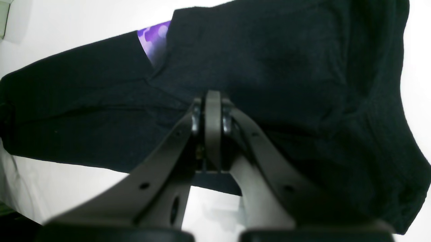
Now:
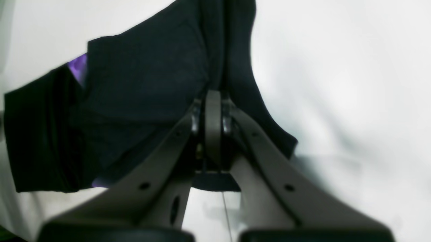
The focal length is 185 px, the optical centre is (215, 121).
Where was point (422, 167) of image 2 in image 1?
out of view
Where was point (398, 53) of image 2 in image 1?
out of view
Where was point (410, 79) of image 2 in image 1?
out of view
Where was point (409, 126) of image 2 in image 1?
out of view
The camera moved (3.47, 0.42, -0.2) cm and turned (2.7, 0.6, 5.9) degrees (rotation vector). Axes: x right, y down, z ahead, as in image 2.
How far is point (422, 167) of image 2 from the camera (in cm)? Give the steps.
In image 1: out of view, so can't triangulate
Estimated depth ≈ 14.2 cm
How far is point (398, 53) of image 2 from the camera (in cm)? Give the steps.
In image 1: out of view, so can't triangulate
Estimated depth ≈ 14.6 cm
